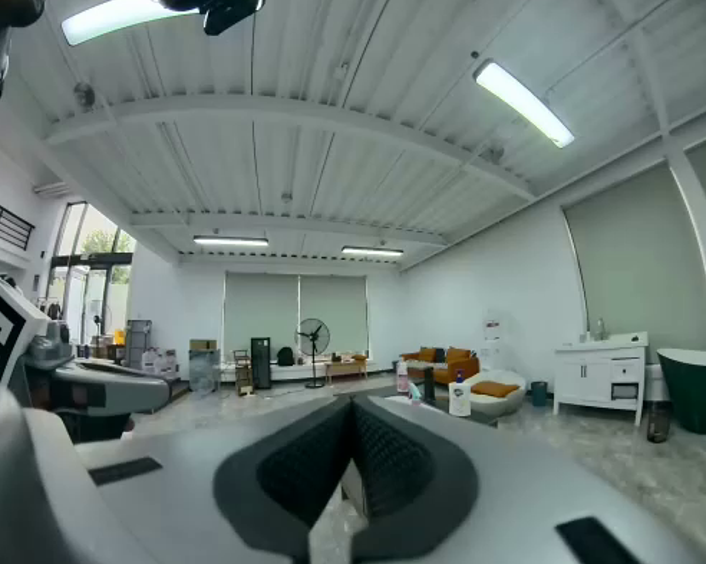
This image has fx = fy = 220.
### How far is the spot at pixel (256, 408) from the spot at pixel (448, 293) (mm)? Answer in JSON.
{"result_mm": 4017}

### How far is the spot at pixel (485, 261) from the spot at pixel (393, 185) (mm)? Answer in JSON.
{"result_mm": 2074}

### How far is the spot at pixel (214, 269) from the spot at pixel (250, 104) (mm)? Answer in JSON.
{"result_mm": 4133}

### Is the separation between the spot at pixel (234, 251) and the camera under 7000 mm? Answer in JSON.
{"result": true}

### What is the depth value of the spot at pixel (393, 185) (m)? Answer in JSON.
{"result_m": 2.605}

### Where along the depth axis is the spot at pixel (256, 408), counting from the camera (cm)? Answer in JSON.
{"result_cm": 280.9}

